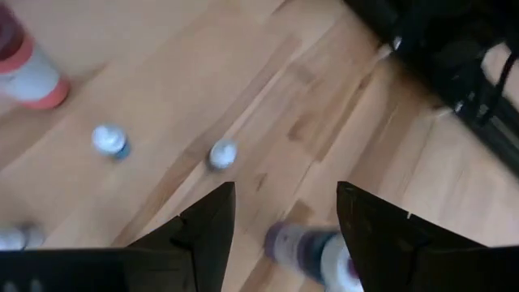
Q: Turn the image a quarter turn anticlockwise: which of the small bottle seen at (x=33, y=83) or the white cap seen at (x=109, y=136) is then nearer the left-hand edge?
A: The small bottle.
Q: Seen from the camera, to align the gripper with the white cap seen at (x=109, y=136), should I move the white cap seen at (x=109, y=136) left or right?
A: Right.
